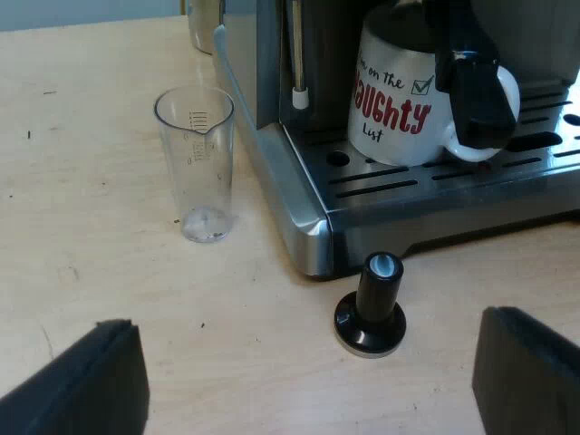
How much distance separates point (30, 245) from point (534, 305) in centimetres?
38.1

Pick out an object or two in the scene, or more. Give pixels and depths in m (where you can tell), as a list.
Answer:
- espresso machine (241, 72): 0.472 m
- measuring glass (196, 163)
- mug (394, 110): 0.386 m
- tamper (371, 306): 0.352 m

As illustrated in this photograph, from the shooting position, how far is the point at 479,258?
43.8 cm

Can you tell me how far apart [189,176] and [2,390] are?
0.583 ft

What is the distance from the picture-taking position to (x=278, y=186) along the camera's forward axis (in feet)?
1.35

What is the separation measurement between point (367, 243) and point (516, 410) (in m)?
0.29

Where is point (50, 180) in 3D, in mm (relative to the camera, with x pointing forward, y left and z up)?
(472, 210, 43)

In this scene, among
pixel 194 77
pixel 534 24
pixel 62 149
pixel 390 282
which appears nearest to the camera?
pixel 390 282

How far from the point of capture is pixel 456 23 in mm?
280

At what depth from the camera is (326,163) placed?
0.42 meters

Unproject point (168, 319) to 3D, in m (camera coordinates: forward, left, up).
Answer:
(0.383, 0.090, -0.061)

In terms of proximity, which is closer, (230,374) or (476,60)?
(476,60)

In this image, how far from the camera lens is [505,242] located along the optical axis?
0.45m

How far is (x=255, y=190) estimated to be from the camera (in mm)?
477

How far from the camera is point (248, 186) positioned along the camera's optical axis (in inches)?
18.95

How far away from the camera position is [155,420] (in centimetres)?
33.3

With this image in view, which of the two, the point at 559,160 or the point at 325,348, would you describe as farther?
the point at 559,160

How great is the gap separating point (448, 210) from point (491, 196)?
0.04m
